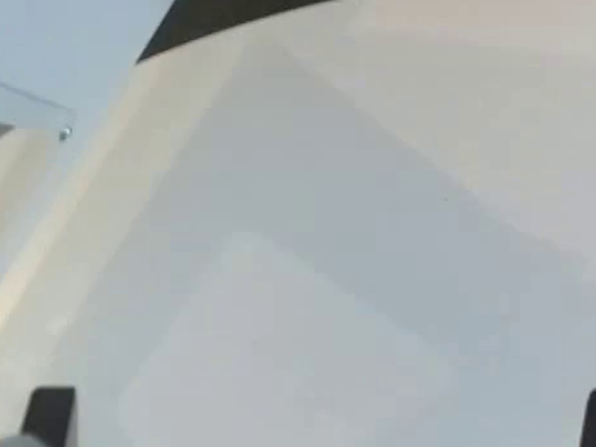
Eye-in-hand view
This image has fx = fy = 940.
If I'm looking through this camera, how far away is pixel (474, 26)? 43.7 centimetres
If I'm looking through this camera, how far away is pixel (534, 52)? 43.5 centimetres
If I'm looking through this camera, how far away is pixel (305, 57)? 44.5 centimetres
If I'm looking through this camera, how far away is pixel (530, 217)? 43.7 centimetres
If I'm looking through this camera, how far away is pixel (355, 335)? 44.8 centimetres
